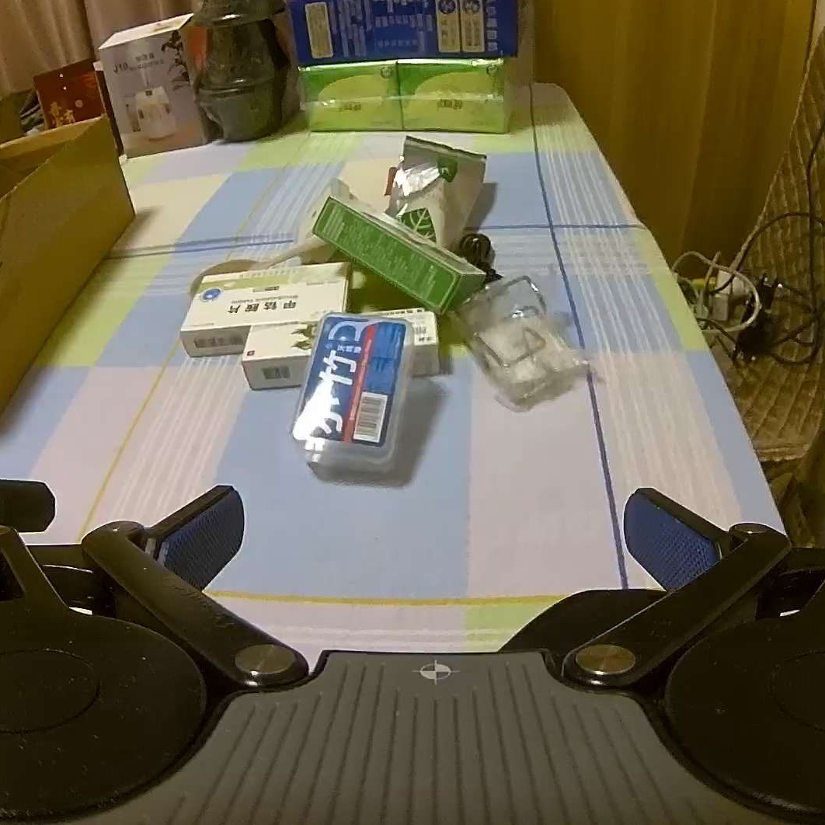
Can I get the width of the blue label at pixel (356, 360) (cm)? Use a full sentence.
Edge to edge, the blue label at pixel (356, 360) spans 5.0 cm.

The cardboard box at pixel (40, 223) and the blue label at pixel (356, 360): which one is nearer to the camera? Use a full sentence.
In this photo, of the cardboard box at pixel (40, 223) and the blue label at pixel (356, 360), the one closer to the camera is the blue label.

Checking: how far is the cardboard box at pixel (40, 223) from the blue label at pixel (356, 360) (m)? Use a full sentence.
The direct distance between the cardboard box at pixel (40, 223) and the blue label at pixel (356, 360) works out to 0.339 m.

